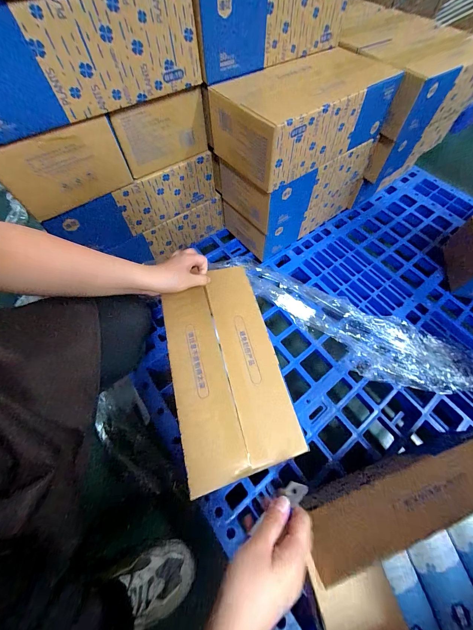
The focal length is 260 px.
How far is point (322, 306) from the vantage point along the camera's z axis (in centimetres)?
57.2

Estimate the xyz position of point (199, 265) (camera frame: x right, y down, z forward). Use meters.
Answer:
(-0.063, -0.096, 0.467)

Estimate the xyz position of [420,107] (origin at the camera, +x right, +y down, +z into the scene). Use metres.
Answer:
(0.379, -0.428, 0.453)

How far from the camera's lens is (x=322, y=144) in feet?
1.381

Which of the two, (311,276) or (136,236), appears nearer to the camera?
(136,236)

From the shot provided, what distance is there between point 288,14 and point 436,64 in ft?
1.057

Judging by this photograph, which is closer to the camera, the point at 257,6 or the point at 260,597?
the point at 260,597

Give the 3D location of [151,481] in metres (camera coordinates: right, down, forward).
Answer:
(-0.172, 0.337, 0.605)

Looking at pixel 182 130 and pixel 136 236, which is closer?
pixel 182 130

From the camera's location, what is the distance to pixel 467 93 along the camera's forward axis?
50.1 centimetres

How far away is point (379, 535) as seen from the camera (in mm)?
298

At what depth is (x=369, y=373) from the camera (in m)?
0.521

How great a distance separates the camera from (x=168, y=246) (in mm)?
633

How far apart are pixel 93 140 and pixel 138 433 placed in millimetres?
568

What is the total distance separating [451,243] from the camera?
2.127 ft

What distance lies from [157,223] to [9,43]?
321mm

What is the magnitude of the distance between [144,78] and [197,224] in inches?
12.66

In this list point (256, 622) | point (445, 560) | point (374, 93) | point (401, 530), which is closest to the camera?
point (256, 622)

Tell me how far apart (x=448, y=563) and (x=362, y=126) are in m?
0.686

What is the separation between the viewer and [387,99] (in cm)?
43.4

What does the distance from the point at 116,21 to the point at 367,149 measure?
0.509 m

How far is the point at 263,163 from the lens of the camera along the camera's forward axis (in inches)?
15.62

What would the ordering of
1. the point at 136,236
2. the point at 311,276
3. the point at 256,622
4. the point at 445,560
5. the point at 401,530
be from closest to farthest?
the point at 256,622, the point at 401,530, the point at 445,560, the point at 136,236, the point at 311,276
